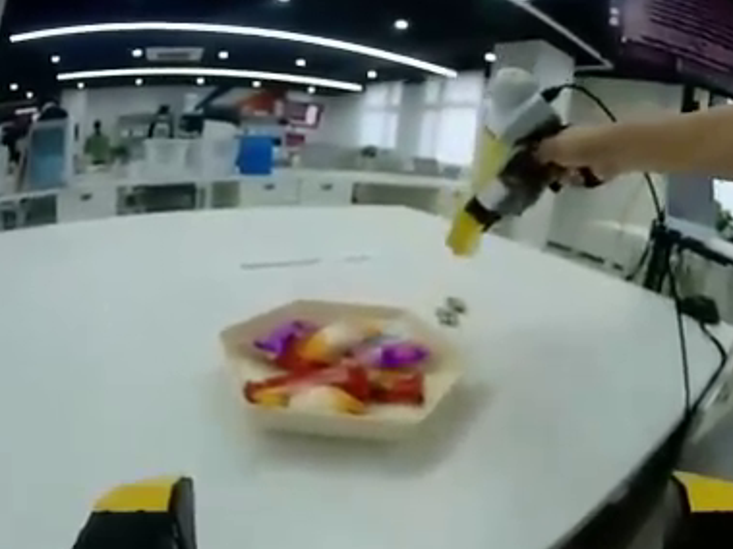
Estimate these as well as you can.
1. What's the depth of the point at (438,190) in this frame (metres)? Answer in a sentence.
The z-distance from the camera to the point at (438,190) is 3.20 m.
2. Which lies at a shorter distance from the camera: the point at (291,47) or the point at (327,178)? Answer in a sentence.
Between the point at (291,47) and the point at (327,178), the one more in the foreground is the point at (327,178).
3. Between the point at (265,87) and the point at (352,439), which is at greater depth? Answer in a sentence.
Measured from the camera, the farther of the point at (265,87) and the point at (352,439) is the point at (265,87).
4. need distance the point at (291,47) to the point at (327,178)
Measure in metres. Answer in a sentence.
In the real scene, the point at (291,47) and the point at (327,178) are separated by 3.59 m, point to point.
